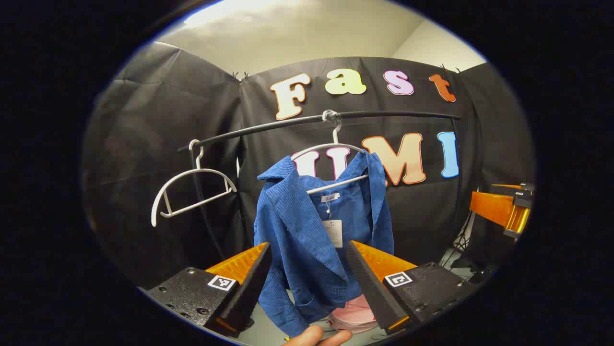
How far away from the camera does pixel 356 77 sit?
68.7 centimetres

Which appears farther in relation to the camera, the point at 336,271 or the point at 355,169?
the point at 355,169

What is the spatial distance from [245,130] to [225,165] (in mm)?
511

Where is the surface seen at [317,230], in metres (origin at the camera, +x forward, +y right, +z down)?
(0.217, 0.014, 0.092)

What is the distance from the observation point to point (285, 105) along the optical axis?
813mm

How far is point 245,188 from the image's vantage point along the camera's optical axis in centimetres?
84.2

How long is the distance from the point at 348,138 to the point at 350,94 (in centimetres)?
29.8

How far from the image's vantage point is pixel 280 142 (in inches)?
33.36

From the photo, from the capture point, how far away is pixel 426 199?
2.089ft

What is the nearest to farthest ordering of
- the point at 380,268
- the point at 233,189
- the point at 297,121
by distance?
1. the point at 380,268
2. the point at 297,121
3. the point at 233,189

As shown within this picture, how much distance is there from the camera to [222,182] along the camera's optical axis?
0.723m

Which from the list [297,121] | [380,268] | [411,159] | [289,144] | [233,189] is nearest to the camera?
[380,268]

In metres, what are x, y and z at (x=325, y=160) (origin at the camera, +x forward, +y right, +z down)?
(0.802, 0.093, -0.094)

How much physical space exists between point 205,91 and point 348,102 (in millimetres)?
775

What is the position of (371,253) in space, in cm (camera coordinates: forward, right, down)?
(10.9, 5.5, 7.5)

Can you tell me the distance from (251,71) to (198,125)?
728 mm

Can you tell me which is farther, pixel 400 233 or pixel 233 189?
pixel 400 233

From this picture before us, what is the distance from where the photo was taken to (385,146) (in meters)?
0.691

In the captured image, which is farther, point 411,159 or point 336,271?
point 411,159

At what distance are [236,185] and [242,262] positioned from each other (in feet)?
2.674

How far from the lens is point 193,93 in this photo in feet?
1.545

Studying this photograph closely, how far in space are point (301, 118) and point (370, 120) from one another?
1.781 ft

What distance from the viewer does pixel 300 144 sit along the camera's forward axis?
827 millimetres
